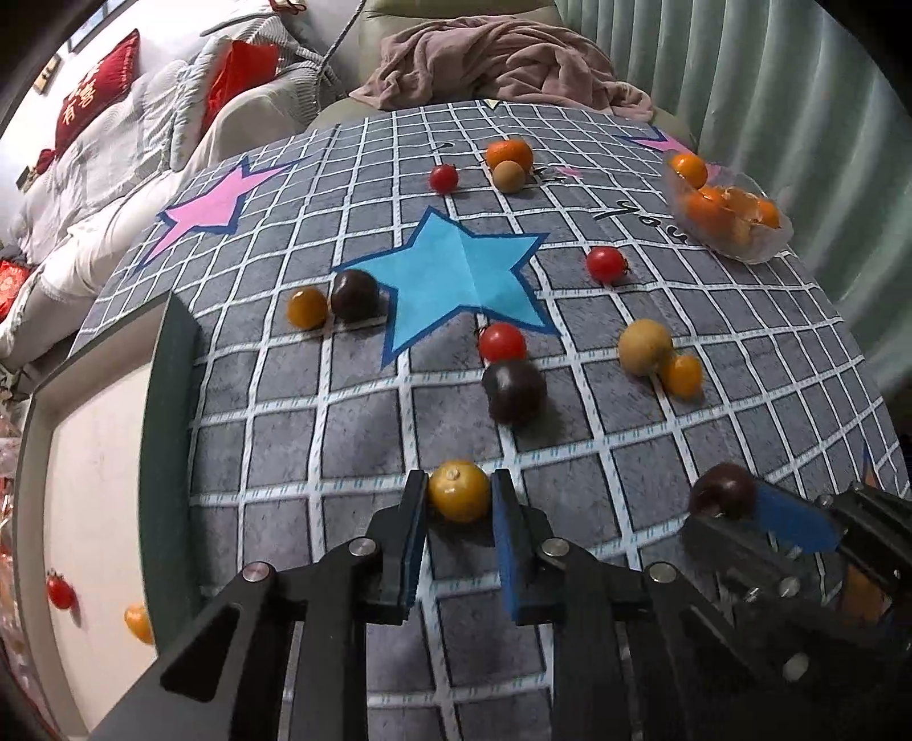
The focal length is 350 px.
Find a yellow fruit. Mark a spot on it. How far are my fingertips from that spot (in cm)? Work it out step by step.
Where the fingertips would meet: pixel (459, 481), depth ≈ 13.1 cm
Yellow fruit: pixel (457, 487), depth ≈ 11.0 cm
Forward = object depth - fingertip depth = 11.0 - 13.1 = -2.1 cm
Right of the fingertips ≈ -0.1 cm
Down from the fingertips ≈ -0.3 cm
Distance = √(forward² + right² + down²) = √((-2.1)² + (-0.1)² + (-0.3)²) = 2.1 cm
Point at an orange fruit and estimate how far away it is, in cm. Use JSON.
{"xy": [511, 150], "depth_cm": 22.9}
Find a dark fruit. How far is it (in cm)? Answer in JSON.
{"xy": [356, 294], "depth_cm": 16.4}
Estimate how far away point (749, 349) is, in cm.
16.0
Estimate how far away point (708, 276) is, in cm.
19.3
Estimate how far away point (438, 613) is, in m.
0.11
